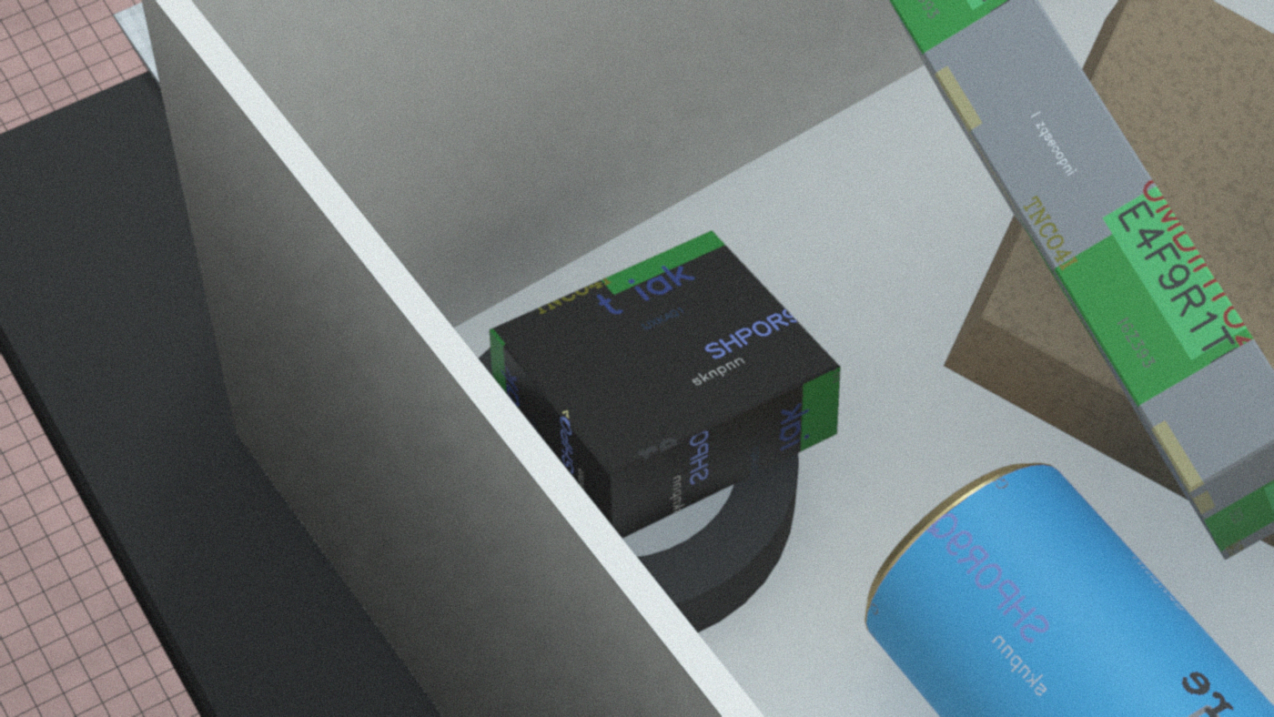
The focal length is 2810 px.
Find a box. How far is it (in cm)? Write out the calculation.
Position in the image: (668, 381)
Opposite edges: (618, 272), (723, 488)
Size in the image = sqrt((723 - 618)^2 + (488 - 272)^2) = 240 px
Physical size ≈ 7.7 cm
Depth = focal length * physical size / size in the image = 2810 * 7.7 / 240 = 90.2 cm
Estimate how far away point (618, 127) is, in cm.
89.8
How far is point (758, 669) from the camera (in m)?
0.855
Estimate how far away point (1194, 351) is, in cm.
74.9
